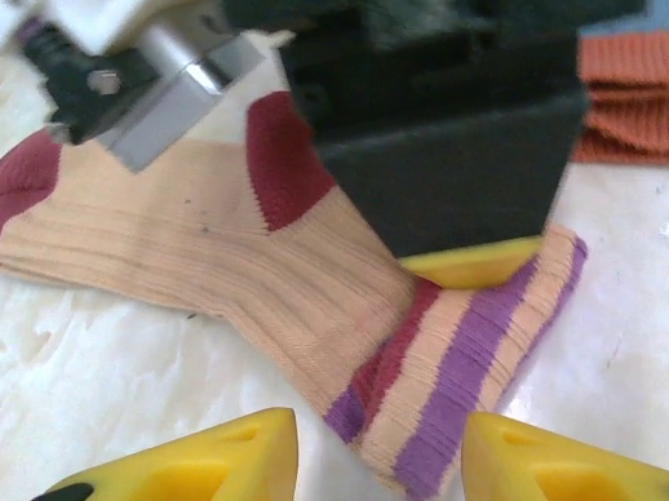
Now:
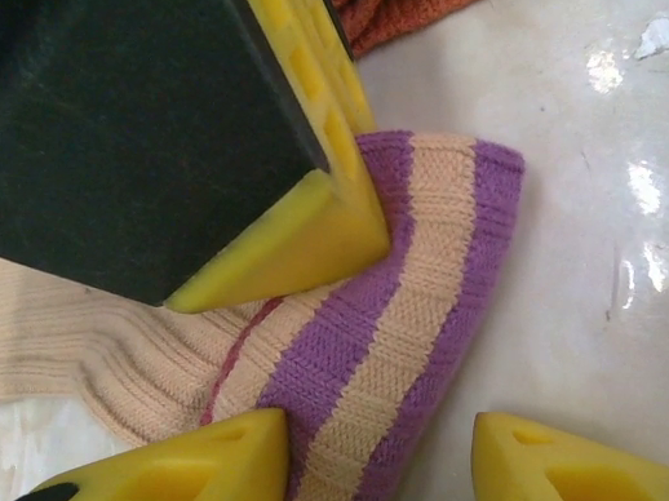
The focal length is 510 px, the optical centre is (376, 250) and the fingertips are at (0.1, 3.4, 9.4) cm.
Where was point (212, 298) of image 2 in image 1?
[427, 270]
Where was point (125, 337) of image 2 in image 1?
[268, 280]
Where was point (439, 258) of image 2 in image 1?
[546, 292]
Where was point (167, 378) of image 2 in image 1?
[309, 317]
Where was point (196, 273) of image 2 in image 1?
[436, 251]
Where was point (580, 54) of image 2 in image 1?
[629, 219]
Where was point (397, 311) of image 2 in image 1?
[522, 315]
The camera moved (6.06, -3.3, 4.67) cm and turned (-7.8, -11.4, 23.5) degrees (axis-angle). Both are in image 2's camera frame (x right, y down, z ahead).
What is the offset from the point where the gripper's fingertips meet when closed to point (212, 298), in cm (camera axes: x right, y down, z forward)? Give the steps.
In image 1: (427, 270)
Lens distortion: small
With the camera's turn undone = (427, 270) rotated by (7.8, 11.4, -23.5) degrees = (520, 157)
Parallax in x = 520 - 212 = 308 px
Pixels from centre = 520 - 376 = 144 px
Depth = (focal length * move right - pixels from centre * move ahead) / parallax = (510 * 6.06 - 144 * 4.67) / 308 = (3090.6 - 672.48) / 308 = 2418.12 / 308 = 7.9 cm
Right of the camera = (x - centre x) * depth / focal length = (212 - 376) * 7.9 / 510 = -2.5 cm
Down from the camera = (y - centre y) * depth / focal length = (298 - 250) * 7.9 / 510 = 0.7 cm
Offset = (right, down, depth) - fingertips = (-2.5, 0.7, 7.9) - (0.1, 3.4, 9.4) = (-2.6, -2.7, -1.5) cm
Between the fingers? no
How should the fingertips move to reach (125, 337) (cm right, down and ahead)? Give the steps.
In image 1: (268, 280)
Lens distortion: small
With the camera's turn undone = (268, 280) rotated by (7.8, 11.4, -23.5) degrees = (375, 232)
Parallax in x = 375 - 125 = 250 px
Pixels from centre = 375 - 376 = -1 px
Depth = (focal length * move right - pixels from centre * move ahead) / parallax = (510 * 6.06 - (-1) * 4.67) / 250 = (3090.6 - (-4.67)) / 250 = 3095.27 / 250 = 12.4 cm
Right of the camera = (x - centre x) * depth / focal length = (125 - 376) * 12.4 / 510 = -6.1 cm
Down from the camera = (y - centre y) * depth / focal length = (337 - 250) * 12.4 / 510 = 2.1 cm
Offset = (right, down, depth) - fingertips = (-6.1, 2.1, 12.4) - (0.1, 3.4, 9.4) = (-6.2, -1.3, 3.0) cm
Between the fingers? no
